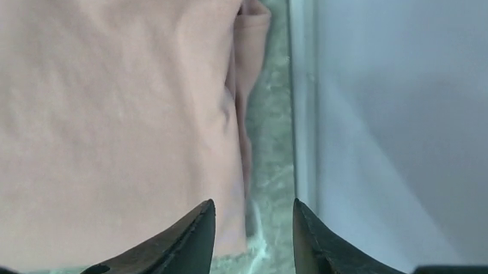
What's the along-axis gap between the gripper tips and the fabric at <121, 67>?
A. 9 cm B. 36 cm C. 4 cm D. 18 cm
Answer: A. 9 cm
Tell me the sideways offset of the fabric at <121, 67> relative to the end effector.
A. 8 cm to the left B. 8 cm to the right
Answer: A. 8 cm to the left
